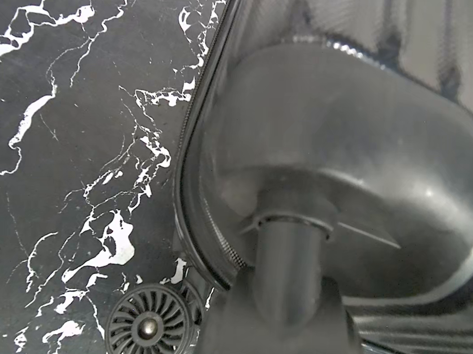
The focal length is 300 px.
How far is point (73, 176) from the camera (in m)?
0.228
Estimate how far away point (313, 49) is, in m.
0.067
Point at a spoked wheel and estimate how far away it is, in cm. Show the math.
Location: (150, 323)
Endpoints: (111, 312), (184, 348)
Size in the image = sqrt((184 - 111)^2 + (348 - 312)^2) = 81 px
Real size: about 5.8 cm
Depth = focal length * real size / size in the image = 300 * 5.8 / 81 = 21.5 cm
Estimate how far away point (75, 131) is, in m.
0.235
